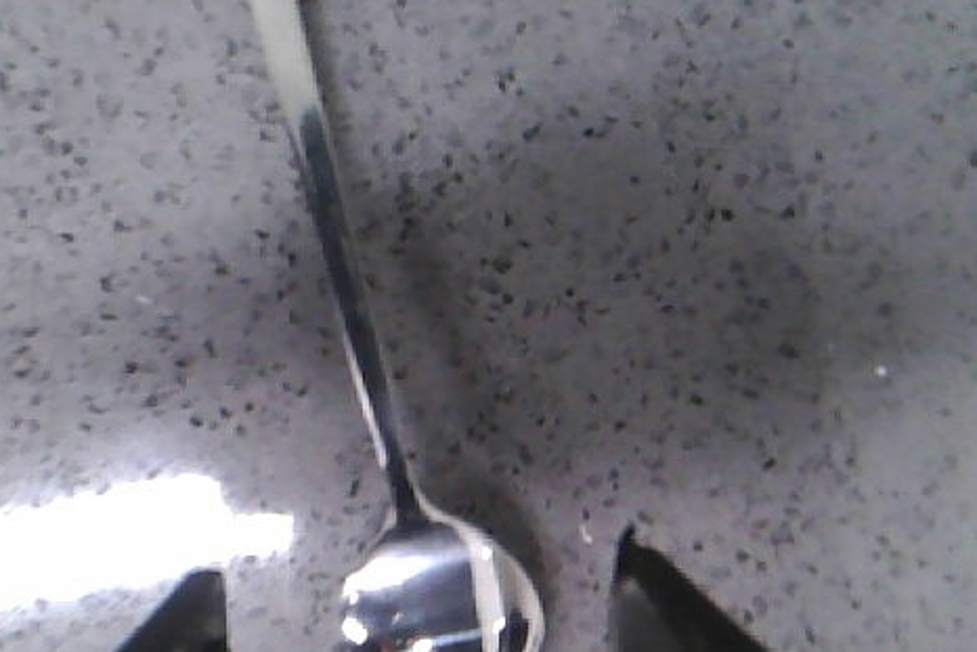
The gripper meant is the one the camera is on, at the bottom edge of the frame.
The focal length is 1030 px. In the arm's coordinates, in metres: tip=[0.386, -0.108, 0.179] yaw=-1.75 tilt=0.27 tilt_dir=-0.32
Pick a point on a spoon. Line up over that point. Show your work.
Spoon: pixel (439, 609)
Spot straight below the gripper: (409, 494)
Gap right in the image ≈ 0.005 m
Gap up in the image ≈ -0.020 m
Image right, in the arm's axes = (cos(yaw), sin(yaw)) = (cos(-1.75), sin(-1.75)) = (-0.178, -0.984)
Image up, in the arm's axes = (-sin(yaw), cos(yaw)) = (0.984, -0.178)
Move = gap right × image right + gap up × image up = 0.005 × (-0.178, -0.984) + (-0.020) × (0.984, -0.178) = (-0.021, -0.001) m
New position = tip + move = (0.386, -0.108) + (-0.021, -0.001) = (0.365, -0.109) m
Length of the move = √((-0.021)² + (-0.001)²) = 0.021 m
Lined up already (within 0.02 m)? 0.021 ≥ 0.02, so no
